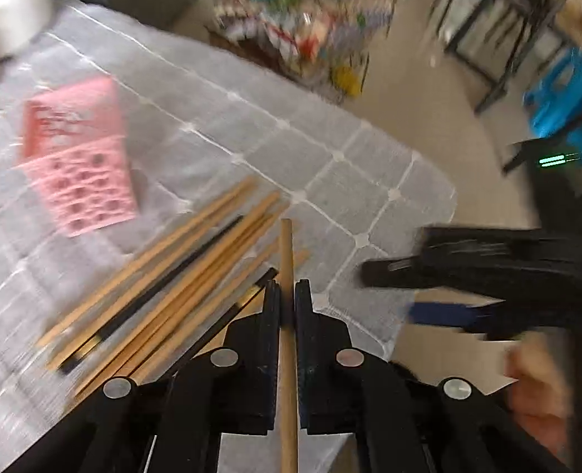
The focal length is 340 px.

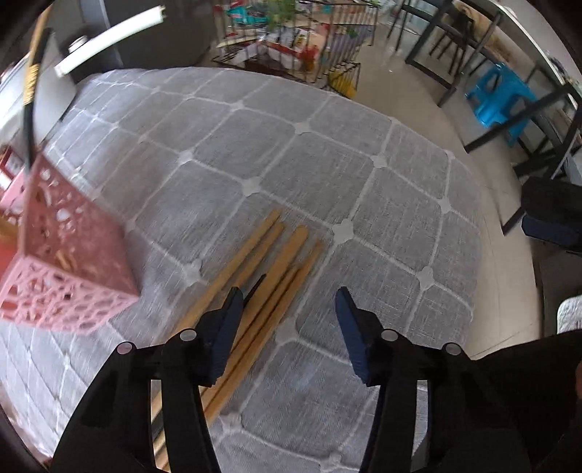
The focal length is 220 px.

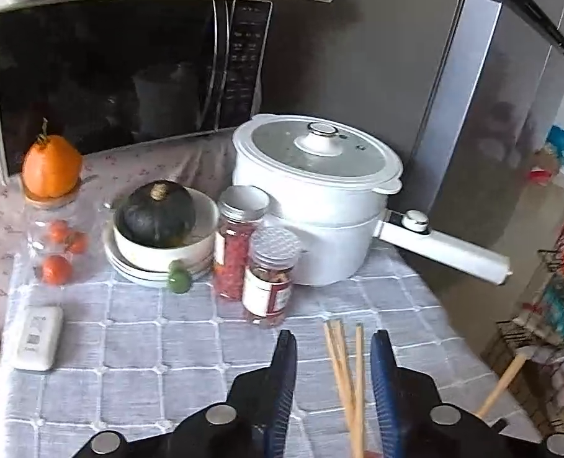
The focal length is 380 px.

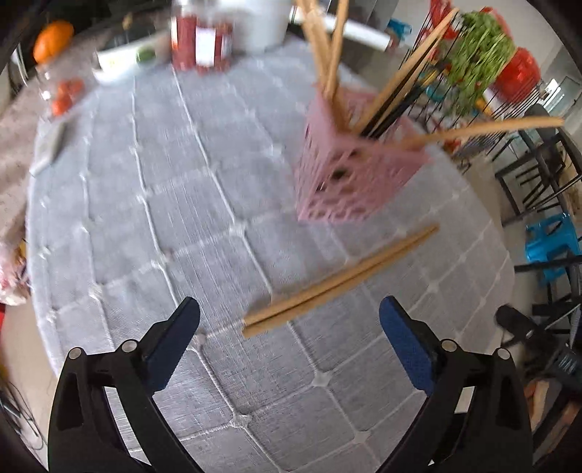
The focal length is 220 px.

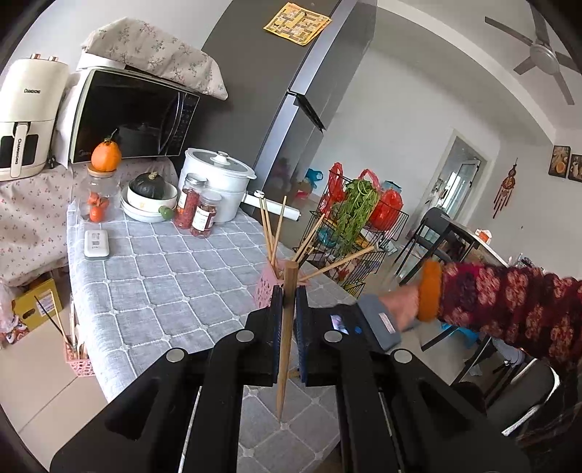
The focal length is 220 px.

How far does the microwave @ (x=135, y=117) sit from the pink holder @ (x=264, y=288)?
23.2 inches

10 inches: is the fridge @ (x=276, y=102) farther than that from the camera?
Yes

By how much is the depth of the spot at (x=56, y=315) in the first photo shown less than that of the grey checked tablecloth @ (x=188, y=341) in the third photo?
8.7 inches

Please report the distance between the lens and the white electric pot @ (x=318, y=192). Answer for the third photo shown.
17.4 inches

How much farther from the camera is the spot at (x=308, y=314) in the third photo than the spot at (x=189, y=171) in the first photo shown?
7.7 inches

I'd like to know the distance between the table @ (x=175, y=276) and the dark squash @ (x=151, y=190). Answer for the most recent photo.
9.9 inches

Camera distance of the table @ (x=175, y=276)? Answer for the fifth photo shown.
16.1 inches

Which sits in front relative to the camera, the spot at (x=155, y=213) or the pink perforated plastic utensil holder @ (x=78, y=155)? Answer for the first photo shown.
The pink perforated plastic utensil holder @ (x=78, y=155)

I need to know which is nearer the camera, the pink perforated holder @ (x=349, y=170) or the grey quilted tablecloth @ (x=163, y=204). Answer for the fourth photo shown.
The pink perforated holder

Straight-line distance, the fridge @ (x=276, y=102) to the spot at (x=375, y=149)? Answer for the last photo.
94.6 inches

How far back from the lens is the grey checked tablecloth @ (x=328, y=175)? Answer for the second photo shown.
6.2 inches

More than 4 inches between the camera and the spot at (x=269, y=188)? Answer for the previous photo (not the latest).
Yes

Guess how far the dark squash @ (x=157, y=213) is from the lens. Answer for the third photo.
18.7 inches

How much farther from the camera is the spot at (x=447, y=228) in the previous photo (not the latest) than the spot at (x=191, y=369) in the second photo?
6.6 inches

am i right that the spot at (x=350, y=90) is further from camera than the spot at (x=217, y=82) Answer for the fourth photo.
No

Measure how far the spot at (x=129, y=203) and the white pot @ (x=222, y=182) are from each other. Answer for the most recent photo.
10.6 inches

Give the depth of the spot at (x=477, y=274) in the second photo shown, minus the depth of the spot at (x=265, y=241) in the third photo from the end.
-11.3 inches

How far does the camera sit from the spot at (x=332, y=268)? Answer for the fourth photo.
7.2 inches

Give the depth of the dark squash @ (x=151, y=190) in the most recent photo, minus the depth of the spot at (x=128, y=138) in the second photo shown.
12.5 inches

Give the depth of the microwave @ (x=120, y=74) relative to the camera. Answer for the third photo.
19.4 inches

